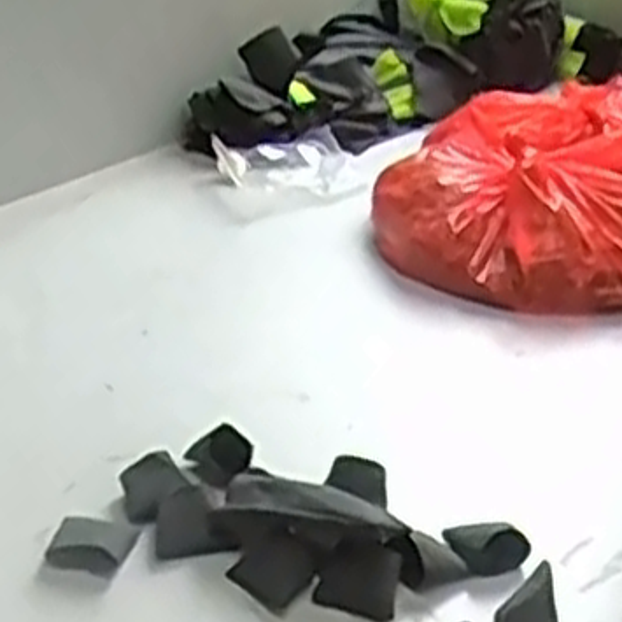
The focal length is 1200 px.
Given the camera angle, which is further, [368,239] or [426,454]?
[368,239]

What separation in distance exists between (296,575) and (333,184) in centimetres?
55.1

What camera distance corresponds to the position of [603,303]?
3.094 ft

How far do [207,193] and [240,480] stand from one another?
47.3 centimetres

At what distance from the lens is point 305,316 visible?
922 mm

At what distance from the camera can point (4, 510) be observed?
70.7 cm

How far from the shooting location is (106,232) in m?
1.017

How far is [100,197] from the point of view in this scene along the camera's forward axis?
1.097m

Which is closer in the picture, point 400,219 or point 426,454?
point 426,454

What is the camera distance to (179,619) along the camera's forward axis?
0.630m

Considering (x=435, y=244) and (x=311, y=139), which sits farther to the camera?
(x=311, y=139)

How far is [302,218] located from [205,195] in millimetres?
108

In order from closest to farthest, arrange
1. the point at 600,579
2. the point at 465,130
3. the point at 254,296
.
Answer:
the point at 600,579 → the point at 254,296 → the point at 465,130

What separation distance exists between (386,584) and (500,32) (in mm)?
828

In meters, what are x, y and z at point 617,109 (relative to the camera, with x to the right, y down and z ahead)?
(0.304, -0.200, 1.167)

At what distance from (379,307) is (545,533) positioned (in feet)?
0.895

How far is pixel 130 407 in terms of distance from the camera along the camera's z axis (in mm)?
819

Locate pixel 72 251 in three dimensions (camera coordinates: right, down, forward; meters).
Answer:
(-0.194, -0.049, 0.981)

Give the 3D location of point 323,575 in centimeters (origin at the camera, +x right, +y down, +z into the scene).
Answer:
(0.7, 14.3, 66.0)

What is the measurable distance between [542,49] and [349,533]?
0.841 meters

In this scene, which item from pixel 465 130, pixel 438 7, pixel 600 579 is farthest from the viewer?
pixel 438 7

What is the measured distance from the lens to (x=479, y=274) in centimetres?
94.4

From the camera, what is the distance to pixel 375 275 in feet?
3.228
